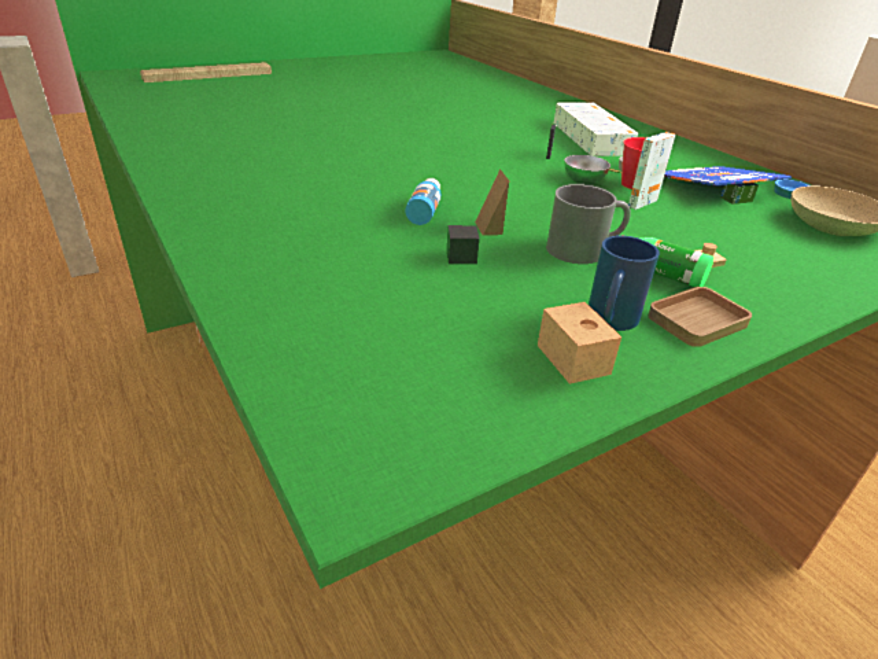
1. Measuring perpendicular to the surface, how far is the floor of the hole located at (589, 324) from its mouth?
0.6 cm.
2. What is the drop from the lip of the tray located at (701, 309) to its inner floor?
1.4 cm.
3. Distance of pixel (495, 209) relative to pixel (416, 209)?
12.7 cm.
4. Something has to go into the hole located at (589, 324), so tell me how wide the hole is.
2.0 cm.
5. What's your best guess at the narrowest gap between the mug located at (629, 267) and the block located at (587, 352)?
1.9 cm.
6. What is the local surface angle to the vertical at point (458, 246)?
0°.
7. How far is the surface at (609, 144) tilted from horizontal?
90°.
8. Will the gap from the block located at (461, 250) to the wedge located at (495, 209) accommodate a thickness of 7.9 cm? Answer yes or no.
No.
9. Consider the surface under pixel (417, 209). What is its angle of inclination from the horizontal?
90°.
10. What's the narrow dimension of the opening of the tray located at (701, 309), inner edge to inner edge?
7.6 cm.
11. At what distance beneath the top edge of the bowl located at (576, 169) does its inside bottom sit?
3.2 cm.
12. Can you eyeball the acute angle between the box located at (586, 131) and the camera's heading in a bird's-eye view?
13°.
